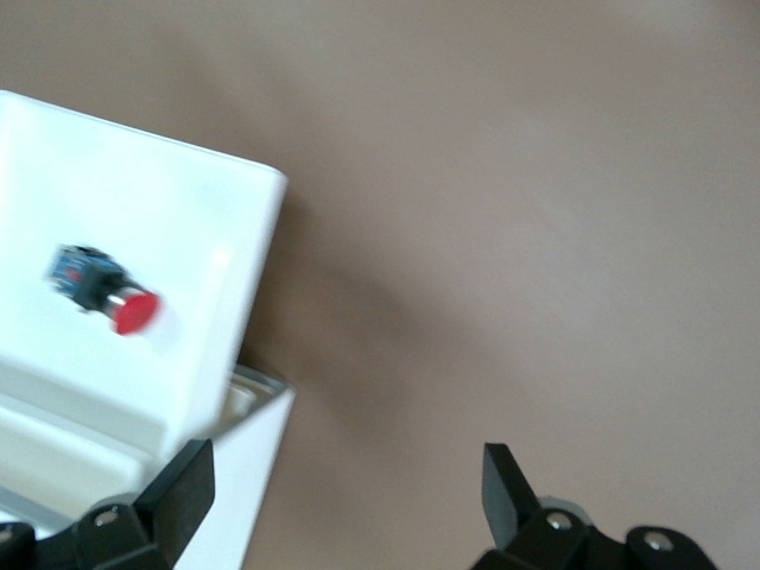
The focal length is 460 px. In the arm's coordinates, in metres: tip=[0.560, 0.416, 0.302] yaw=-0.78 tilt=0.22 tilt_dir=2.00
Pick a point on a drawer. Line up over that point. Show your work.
Drawer: pixel (143, 214)
Where the gripper would land: (431, 333)
Gap right in the image ≈ -0.209 m
Gap up in the image ≈ 0.111 m
Image right, in the arm's axes = (cos(yaw), sin(yaw)) = (cos(-0.78), sin(-0.78)) = (0.711, -0.703)
Image up, in the arm's axes = (-sin(yaw), cos(yaw)) = (0.703, 0.711)
Move = gap right × image right + gap up × image up = -0.209 × (0.711, -0.703) + 0.111 × (0.703, 0.711) = (-0.071, 0.226) m
Goal = tip + move = (0.560, 0.416) + (-0.071, 0.226) = (0.489, 0.642) m
Length of the move = √((-0.071)² + 0.226²) = 0.237 m
Lined up to begin with (within 0.02 m)? 0.237 ≥ 0.02, so no
